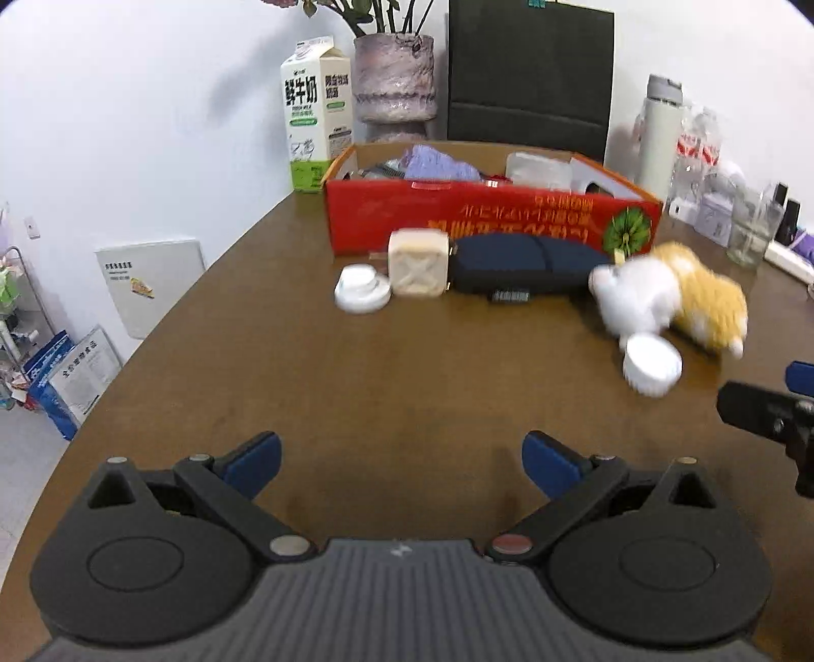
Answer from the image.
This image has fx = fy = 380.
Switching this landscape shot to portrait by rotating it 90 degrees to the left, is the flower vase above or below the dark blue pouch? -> below
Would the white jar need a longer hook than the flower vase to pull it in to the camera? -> no
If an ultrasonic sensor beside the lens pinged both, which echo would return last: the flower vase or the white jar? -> the flower vase
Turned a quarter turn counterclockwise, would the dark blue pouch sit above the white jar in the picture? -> yes
